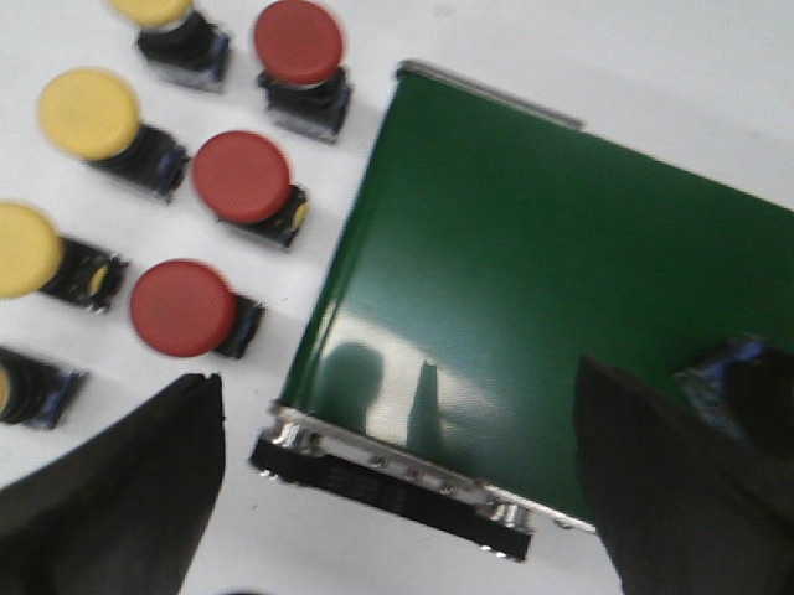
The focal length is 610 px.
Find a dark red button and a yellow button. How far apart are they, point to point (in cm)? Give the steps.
Dark red button: pixel (182, 306), depth ~ 22.7 cm
Yellow button: pixel (89, 118), depth ~ 23.4 cm
Gap in the image plane ~ 8.1 cm
Depth gap = 23.4 - 22.7 = 0.7 cm
Straight-line distance = sqrt(gap in the image plane**2 + depth gap**2) = sqrt(8.1**2 + 0.7**2) = 8.1 cm
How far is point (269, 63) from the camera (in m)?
0.24
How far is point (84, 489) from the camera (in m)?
0.07
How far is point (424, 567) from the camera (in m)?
0.29
